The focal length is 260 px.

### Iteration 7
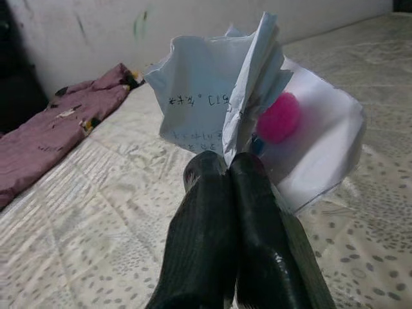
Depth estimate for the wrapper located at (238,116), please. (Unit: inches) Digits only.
4.0
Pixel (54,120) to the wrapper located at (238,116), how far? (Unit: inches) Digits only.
45.3
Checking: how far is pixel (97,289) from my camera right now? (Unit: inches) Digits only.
12.0

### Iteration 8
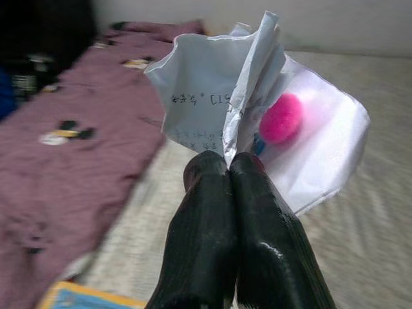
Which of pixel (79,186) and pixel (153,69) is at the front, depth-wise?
pixel (153,69)
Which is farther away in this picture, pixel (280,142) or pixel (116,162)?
pixel (116,162)
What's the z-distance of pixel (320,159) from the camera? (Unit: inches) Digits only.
4.5
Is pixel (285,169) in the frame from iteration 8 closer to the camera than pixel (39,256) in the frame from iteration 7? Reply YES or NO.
YES
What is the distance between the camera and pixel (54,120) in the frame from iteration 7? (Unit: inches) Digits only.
41.6

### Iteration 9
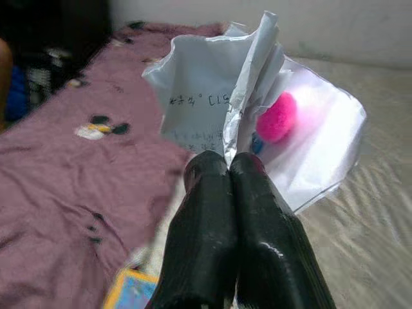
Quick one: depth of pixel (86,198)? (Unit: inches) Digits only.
19.6
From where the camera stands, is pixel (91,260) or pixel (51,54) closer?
pixel (91,260)
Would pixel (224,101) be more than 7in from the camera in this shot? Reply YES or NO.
NO
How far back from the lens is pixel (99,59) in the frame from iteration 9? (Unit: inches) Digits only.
40.5
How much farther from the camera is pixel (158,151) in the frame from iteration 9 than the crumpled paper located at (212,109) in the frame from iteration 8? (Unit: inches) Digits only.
19.3
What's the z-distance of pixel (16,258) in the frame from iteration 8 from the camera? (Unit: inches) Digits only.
15.5
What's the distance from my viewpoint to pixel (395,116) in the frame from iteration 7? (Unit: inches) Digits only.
17.2
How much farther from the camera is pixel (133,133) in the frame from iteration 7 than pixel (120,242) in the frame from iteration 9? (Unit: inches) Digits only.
12.3
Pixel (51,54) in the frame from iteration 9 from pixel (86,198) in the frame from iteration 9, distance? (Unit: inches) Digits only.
35.7
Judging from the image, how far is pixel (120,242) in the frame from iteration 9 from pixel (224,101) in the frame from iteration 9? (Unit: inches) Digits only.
15.2
